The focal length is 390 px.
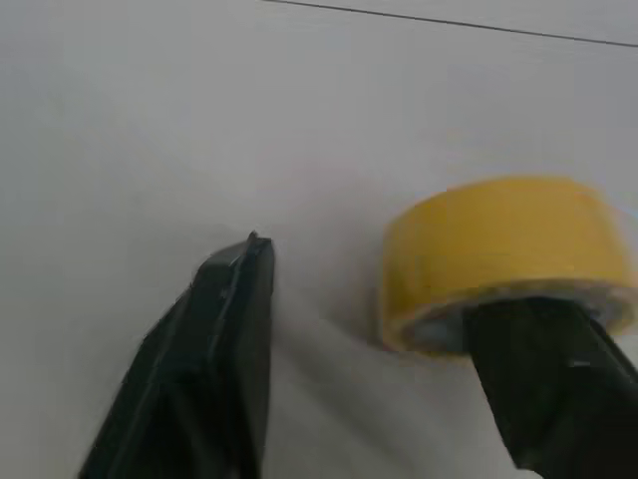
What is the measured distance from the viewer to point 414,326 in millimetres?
81

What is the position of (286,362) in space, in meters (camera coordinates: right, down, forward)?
(-0.007, 0.028, 0.090)

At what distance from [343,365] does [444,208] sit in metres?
0.04

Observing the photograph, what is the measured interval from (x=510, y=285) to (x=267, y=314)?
4.6 cm

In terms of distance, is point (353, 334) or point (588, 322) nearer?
point (588, 322)

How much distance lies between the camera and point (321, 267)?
0.10 m

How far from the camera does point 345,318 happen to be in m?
0.09

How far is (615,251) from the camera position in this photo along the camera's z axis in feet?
0.22

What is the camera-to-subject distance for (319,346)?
0.300 ft

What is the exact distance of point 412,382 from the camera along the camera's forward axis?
0.09m

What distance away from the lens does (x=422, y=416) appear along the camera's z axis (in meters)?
0.09

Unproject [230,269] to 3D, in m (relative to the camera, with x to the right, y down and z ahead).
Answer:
(-0.015, 0.005, 0.070)

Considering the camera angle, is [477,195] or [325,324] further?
[325,324]

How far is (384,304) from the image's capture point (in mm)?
89

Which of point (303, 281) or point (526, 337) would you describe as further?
point (303, 281)

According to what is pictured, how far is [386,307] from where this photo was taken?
0.282ft

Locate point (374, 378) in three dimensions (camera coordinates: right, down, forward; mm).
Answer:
(13, 32, 89)

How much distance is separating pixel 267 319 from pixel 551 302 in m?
0.05

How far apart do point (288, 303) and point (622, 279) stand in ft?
0.21

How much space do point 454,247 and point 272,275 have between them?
43 millimetres
